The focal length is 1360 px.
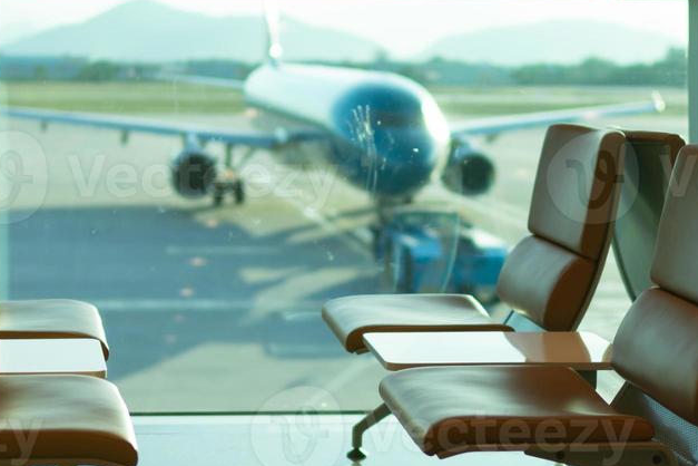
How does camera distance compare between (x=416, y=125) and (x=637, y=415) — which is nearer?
(x=637, y=415)

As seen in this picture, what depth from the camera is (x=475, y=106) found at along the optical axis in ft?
15.6

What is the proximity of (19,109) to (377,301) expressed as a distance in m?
1.37

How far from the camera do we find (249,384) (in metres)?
4.64

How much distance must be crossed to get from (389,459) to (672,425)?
1.31 metres

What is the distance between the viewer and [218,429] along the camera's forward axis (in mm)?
4295

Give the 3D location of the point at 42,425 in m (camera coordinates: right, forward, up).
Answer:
(-0.57, 2.55, -0.36)

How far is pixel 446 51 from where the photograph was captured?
15.4ft

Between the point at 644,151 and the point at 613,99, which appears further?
the point at 613,99

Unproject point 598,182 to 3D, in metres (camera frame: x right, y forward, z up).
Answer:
(0.65, 3.53, 0.13)

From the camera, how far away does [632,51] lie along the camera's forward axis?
4790 millimetres

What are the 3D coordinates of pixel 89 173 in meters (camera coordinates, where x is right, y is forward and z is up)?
(-0.86, 4.56, 0.20)

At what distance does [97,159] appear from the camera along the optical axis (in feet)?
14.9

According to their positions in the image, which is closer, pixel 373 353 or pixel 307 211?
pixel 373 353

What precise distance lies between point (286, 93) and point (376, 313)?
104 centimetres

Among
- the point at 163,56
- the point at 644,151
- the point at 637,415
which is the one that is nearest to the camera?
the point at 637,415

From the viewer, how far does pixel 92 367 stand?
115 inches

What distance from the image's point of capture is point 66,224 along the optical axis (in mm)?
4581

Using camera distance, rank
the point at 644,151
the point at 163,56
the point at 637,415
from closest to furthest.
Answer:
the point at 637,415
the point at 644,151
the point at 163,56

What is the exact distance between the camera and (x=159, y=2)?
4.54 metres

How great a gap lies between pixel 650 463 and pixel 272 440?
5.62ft

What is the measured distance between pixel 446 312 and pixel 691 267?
1.17m

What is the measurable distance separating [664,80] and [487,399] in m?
2.30
